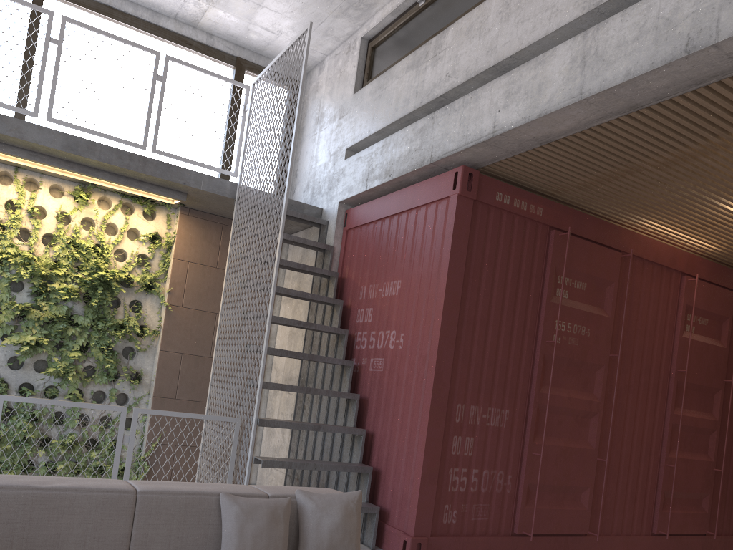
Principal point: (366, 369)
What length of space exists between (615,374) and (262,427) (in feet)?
12.8

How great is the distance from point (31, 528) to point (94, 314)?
4438mm

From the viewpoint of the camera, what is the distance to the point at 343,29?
6.64m

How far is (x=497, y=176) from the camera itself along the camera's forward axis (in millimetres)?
5175

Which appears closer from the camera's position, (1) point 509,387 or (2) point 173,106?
(1) point 509,387

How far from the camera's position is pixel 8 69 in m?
6.14

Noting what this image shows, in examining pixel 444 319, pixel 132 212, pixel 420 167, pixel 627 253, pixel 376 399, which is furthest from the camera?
pixel 132 212

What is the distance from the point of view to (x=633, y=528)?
6.13m

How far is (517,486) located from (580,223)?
7.81 ft

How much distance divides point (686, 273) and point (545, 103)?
3265 millimetres

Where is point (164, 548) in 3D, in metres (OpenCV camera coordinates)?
(-0.90, 0.80, 2.81)

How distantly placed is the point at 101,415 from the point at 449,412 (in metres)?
3.87

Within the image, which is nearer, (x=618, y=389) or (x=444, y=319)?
(x=444, y=319)

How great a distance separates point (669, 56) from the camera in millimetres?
3258

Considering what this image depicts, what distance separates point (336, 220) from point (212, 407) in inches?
89.5

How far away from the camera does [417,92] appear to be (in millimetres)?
5398

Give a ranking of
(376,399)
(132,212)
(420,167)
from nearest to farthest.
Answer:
(420,167) → (376,399) → (132,212)

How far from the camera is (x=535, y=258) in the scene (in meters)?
5.34

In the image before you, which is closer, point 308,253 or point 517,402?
point 517,402

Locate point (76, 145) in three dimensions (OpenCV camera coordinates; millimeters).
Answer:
(-2562, -1982, 5541)

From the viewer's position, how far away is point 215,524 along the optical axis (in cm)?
292

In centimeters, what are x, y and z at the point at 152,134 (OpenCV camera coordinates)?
(-233, -256, 683)

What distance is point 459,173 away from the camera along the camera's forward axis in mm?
4885
